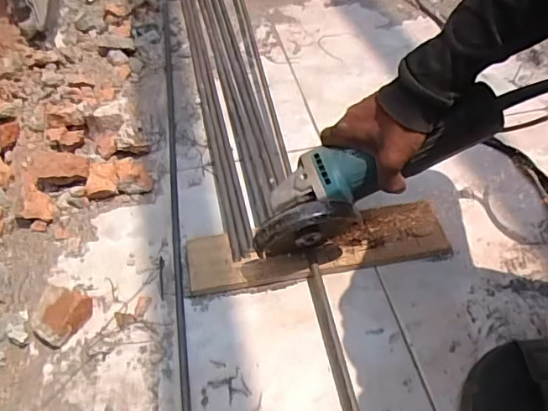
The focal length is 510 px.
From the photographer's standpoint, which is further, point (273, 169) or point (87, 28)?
point (87, 28)

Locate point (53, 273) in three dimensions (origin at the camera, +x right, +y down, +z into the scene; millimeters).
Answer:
(-247, 75, 568)

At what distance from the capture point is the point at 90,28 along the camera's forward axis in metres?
0.868

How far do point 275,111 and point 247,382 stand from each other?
395 millimetres

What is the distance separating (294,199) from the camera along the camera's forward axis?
515 mm

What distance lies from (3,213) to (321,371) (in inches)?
16.85

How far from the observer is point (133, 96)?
0.763m

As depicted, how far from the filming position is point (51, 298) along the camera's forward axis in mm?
510

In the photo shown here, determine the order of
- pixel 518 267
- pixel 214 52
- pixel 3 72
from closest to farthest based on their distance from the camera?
pixel 518 267, pixel 3 72, pixel 214 52

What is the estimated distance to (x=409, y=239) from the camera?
56.6 cm

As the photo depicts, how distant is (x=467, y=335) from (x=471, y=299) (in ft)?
0.144

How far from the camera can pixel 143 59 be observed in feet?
2.662

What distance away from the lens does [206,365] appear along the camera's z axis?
0.497 meters

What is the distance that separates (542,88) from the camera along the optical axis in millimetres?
494

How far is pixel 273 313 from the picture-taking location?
53.3cm

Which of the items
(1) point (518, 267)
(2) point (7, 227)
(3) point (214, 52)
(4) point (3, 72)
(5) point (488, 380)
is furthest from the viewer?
(3) point (214, 52)

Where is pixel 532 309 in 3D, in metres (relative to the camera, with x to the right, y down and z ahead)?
(0.268, 0.108, 0.527)

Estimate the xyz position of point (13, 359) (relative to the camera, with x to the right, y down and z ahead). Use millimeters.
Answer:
(-260, 154, 508)

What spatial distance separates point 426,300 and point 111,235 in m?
0.366

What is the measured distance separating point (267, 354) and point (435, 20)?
2.183 feet

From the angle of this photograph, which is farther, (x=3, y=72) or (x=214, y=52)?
(x=214, y=52)

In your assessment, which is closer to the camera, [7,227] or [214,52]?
[7,227]

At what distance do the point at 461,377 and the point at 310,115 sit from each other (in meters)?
0.410
